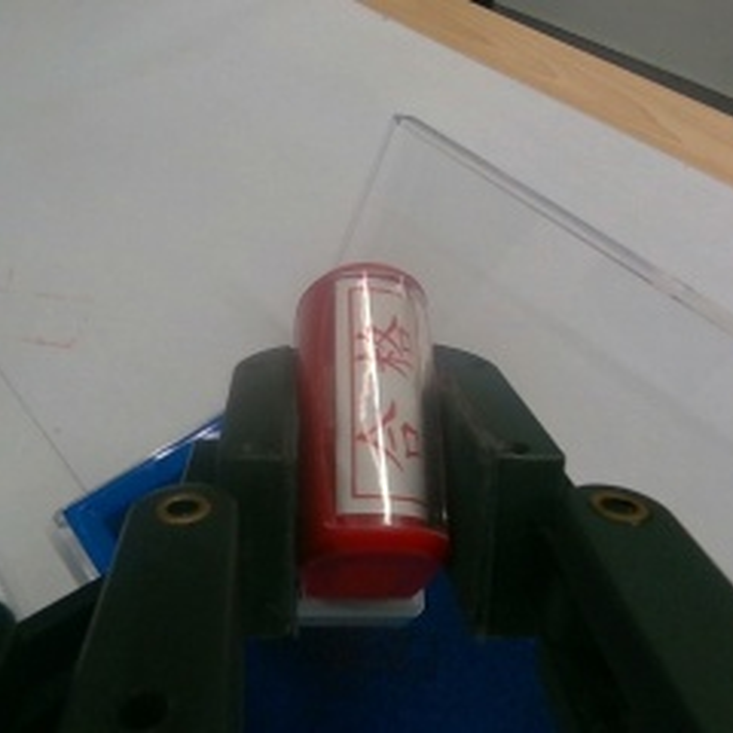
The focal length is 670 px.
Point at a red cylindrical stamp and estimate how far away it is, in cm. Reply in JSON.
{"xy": [371, 532], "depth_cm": 8.2}
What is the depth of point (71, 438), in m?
0.213
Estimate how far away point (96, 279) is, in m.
0.259
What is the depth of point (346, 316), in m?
0.099
